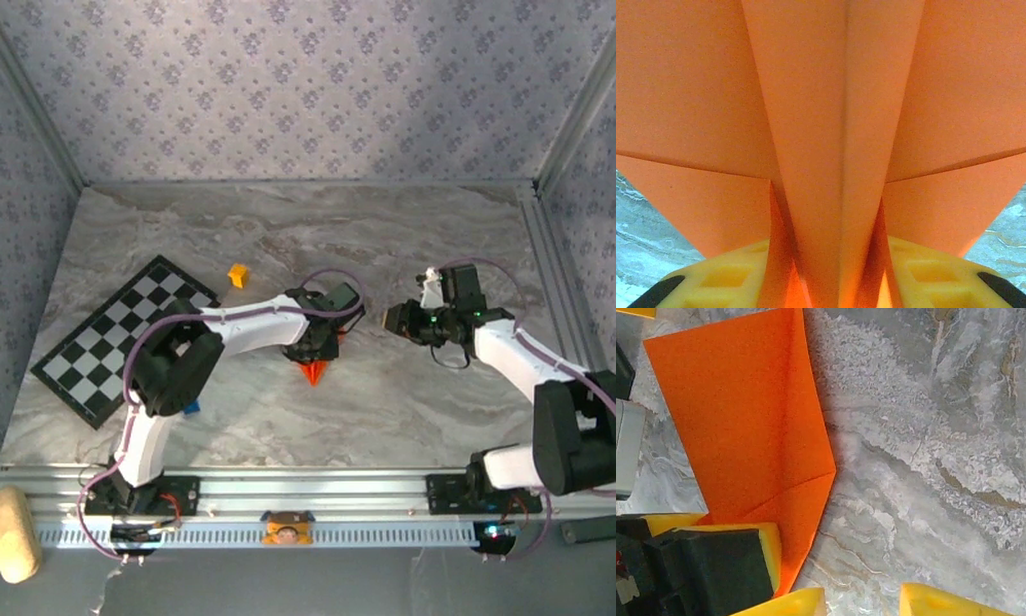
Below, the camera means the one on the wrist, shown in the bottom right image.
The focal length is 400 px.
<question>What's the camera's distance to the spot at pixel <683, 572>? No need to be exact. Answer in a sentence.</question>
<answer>In camera coordinates, the spot at pixel <683, 572> has a depth of 0.18 m.</answer>
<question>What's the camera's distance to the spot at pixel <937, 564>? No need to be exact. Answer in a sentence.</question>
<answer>In camera coordinates, the spot at pixel <937, 564> has a depth of 0.17 m.</answer>
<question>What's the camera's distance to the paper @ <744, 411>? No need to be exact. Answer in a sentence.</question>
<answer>In camera coordinates, the paper @ <744, 411> has a depth of 0.22 m.</answer>
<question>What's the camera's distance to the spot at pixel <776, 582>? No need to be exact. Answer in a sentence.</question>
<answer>In camera coordinates, the spot at pixel <776, 582> has a depth of 0.21 m.</answer>
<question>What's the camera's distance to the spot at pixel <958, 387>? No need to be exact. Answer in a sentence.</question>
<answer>In camera coordinates, the spot at pixel <958, 387> has a depth of 0.16 m.</answer>
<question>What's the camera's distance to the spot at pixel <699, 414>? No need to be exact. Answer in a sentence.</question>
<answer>In camera coordinates, the spot at pixel <699, 414> has a depth of 0.22 m.</answer>
